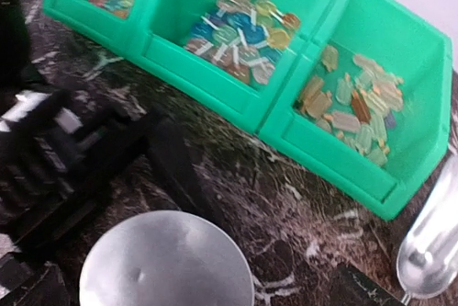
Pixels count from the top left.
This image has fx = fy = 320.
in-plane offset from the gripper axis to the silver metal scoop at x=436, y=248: right: 18 centimeters, down: 7 centimeters
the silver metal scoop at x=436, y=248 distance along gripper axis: 6 centimeters
